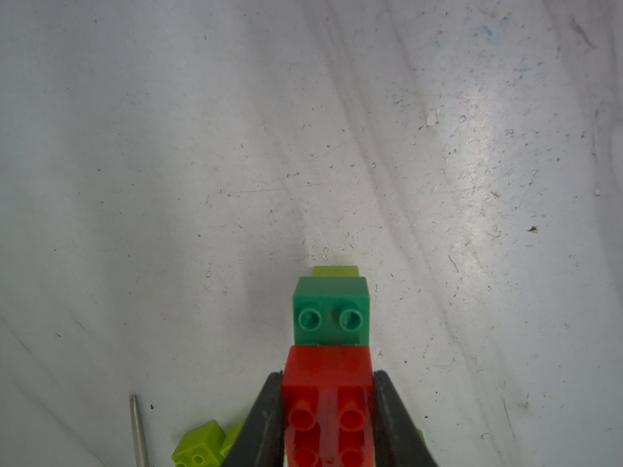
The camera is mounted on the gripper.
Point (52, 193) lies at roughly 18.2 centimetres from the camera.
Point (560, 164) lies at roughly 15.3 centimetres from the camera.
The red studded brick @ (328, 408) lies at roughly 8.0 centimetres from the camera.
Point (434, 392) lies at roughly 19.6 centimetres from the camera.
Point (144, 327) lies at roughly 20.0 centimetres from the camera.
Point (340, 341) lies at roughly 10.6 centimetres from the camera.
